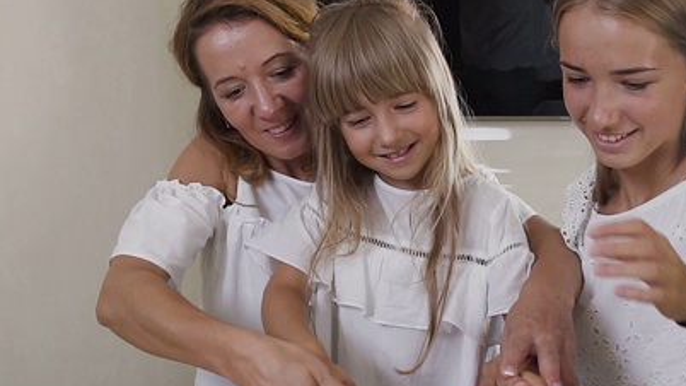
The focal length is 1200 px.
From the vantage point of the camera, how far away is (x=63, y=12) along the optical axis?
3075 millimetres

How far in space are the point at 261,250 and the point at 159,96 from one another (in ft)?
5.96

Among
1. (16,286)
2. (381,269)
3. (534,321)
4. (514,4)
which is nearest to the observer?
(534,321)

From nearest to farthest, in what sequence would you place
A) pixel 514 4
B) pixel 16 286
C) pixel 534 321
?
pixel 534 321
pixel 16 286
pixel 514 4

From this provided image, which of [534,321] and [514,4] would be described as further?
[514,4]

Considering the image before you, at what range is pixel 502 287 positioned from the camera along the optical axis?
1.72 m

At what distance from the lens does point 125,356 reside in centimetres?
329

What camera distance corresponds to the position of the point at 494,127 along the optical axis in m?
4.10

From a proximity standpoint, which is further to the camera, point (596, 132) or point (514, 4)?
point (514, 4)

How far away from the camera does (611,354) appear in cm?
170

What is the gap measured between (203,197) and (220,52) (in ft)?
0.76

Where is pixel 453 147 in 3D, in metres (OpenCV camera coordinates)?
(0.16, -0.07, 1.75)

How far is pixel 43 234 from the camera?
2957mm

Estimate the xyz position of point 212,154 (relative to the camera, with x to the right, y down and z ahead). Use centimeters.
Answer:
(-21, -6, 199)

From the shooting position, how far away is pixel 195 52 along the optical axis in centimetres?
192

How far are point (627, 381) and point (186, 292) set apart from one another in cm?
223

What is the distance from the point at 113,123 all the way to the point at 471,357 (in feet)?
5.88

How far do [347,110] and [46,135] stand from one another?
1489 mm

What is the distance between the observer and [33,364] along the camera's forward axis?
113 inches

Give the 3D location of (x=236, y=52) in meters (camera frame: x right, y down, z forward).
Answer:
(-0.16, -0.21, 1.83)

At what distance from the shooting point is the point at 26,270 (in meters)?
2.88

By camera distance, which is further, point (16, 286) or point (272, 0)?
point (16, 286)

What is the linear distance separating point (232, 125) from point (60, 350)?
1305mm
